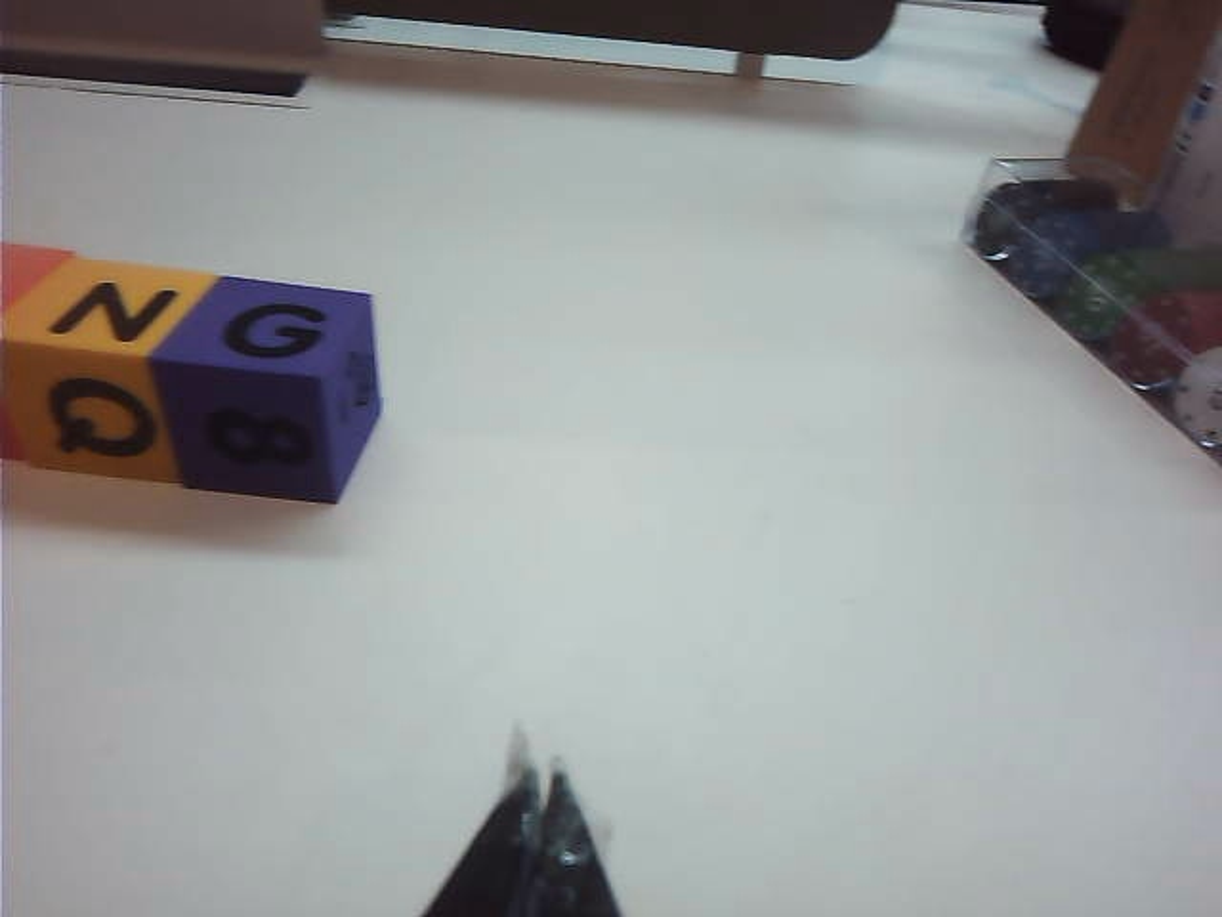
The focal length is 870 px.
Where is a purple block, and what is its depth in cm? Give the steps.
Location: (264, 373)
Opposite edges: (155, 376), (379, 401)
Size in the image = sqrt((379 - 155)**2 + (401 - 376)**2) = 225 px
Physical size ~ 7.3 cm
Distance from the camera = focal length * physical size / size in the image = 870 * 7.3 / 225 = 28.2 cm
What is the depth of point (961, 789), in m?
0.232
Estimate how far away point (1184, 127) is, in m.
0.447
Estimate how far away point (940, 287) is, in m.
0.459
